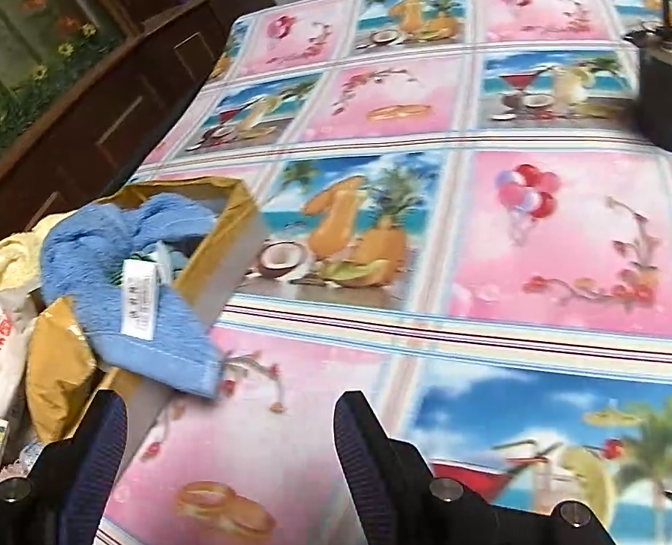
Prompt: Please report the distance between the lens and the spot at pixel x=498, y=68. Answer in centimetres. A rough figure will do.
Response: 34 centimetres

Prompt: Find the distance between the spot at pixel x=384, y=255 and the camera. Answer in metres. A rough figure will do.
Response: 0.26 metres

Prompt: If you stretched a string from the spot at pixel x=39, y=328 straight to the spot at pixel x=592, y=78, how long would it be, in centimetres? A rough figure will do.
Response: 41 centimetres

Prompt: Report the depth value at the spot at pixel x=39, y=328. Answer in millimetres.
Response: 197 millimetres

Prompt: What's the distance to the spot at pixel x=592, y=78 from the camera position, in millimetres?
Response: 297 millimetres

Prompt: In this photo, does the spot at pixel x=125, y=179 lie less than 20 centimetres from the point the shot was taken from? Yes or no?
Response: No

